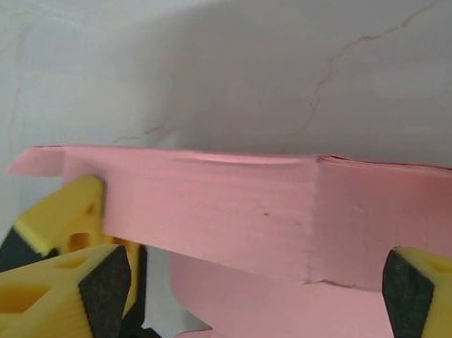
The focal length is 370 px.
Please report the distance between the lens and the thin crack at column 316, row 93.
Approximately 25.4 centimeters.

How much lateral travel brings the tool tip in line with the thin crack at column 316, row 93?
4.2 centimeters right.

